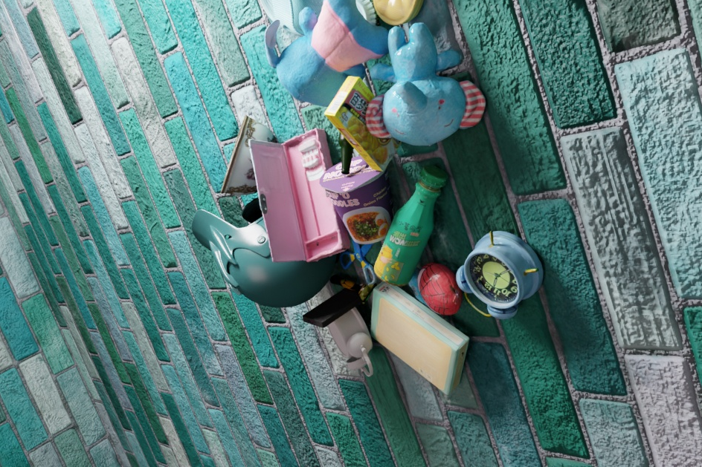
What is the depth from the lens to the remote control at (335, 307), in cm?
130.8
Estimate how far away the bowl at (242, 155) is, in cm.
133.0
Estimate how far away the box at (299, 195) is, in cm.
120.4
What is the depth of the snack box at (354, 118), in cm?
106.7
